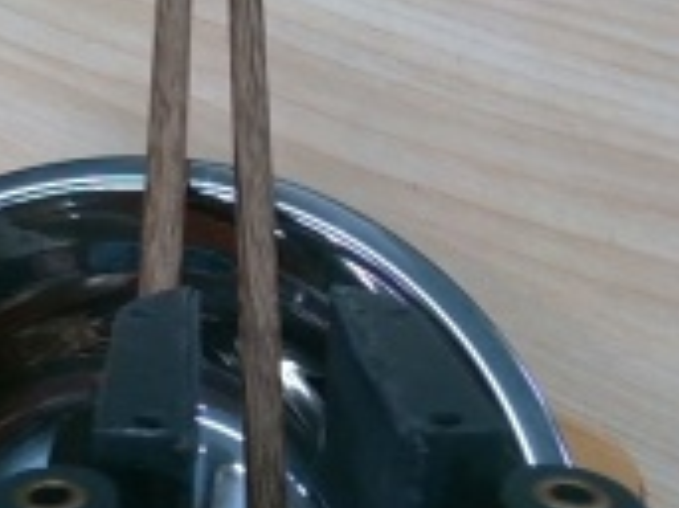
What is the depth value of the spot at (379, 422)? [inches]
~3.3 in

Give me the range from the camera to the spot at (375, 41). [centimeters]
~23.9 cm

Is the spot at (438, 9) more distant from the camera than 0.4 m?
no

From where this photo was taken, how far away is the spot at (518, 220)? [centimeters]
~20.8 cm

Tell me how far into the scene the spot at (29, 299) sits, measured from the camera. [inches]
~6.0 in

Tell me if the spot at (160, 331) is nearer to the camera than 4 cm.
no

